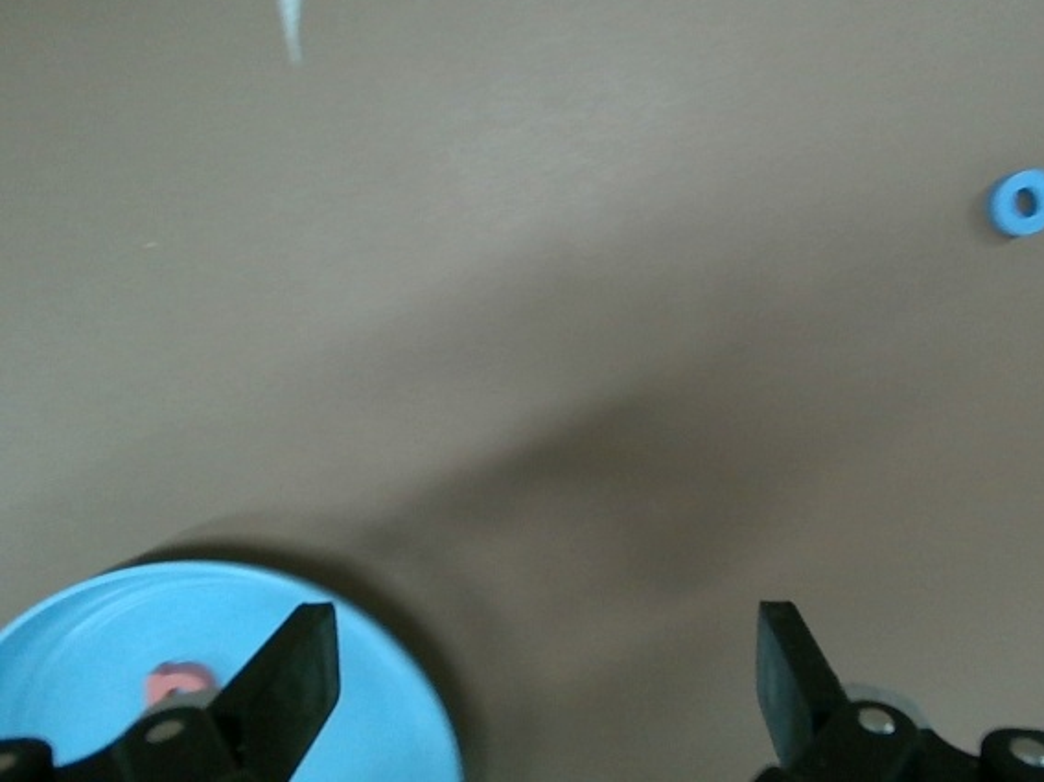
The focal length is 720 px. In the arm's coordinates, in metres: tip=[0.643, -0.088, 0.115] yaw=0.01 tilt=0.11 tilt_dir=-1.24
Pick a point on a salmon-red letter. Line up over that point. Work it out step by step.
Salmon-red letter: at (177, 683)
Where the gripper would land: (557, 446)
Gap right in the picture ≈ -0.155 m
Gap up in the picture ≈ -0.089 m
Picture right, in the arm's axes = (cos(yaw), sin(yaw)) = (cos(0.01), sin(0.01)) = (1.000, 0.010)
Picture up, in the arm's axes = (-sin(yaw), cos(yaw)) = (-0.010, 1.000)
Move = gap right × picture right + gap up × picture up = -0.155 × (1.000, 0.010) + (-0.089) × (-0.010, 1.000) = (-0.154, -0.091) m
Goal = tip + move = (0.643, -0.088) + (-0.154, -0.091) = (0.489, -0.179) m
Distance to move = √((-0.154)² + (-0.091)²) = 0.179 m
Lined up before the move (within 0.02 m)? 0.179 ≥ 0.02, so no
